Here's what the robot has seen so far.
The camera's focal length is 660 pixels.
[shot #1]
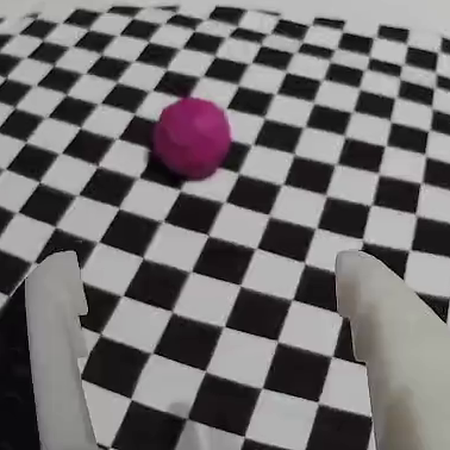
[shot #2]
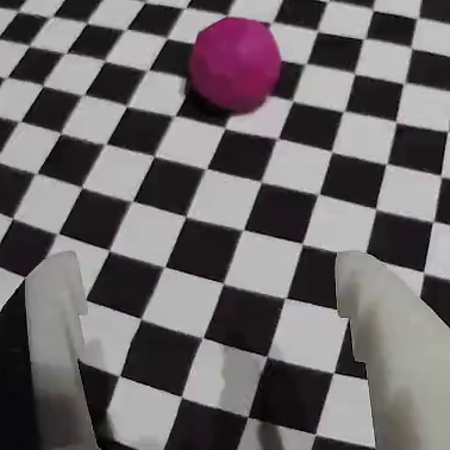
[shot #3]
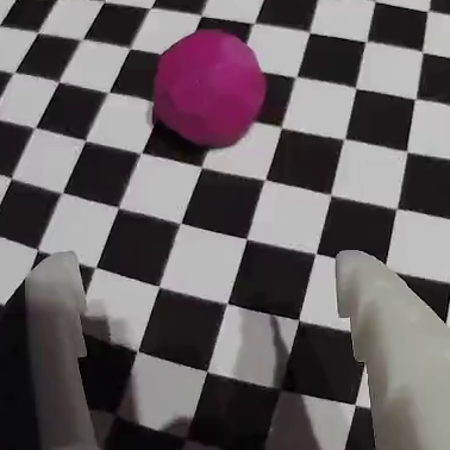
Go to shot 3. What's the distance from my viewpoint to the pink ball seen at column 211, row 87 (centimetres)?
18.0

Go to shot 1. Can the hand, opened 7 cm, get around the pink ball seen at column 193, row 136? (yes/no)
Yes

